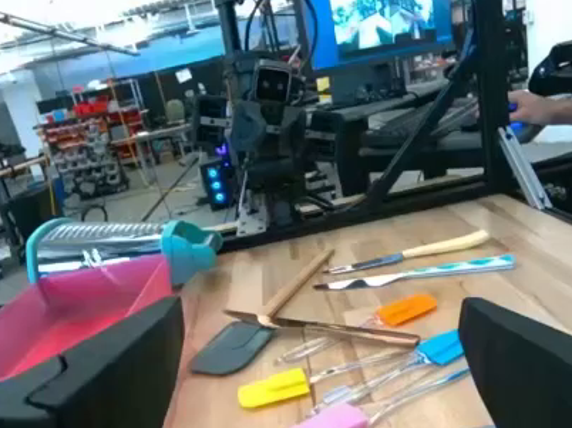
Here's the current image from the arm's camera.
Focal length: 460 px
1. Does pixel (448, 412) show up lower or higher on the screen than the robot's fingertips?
Lower
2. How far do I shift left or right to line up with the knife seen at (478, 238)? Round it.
Right by 18 cm
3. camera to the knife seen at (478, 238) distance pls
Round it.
~44 cm
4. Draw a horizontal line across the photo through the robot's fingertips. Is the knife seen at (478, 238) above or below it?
Above
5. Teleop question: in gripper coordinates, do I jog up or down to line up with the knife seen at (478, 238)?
Down
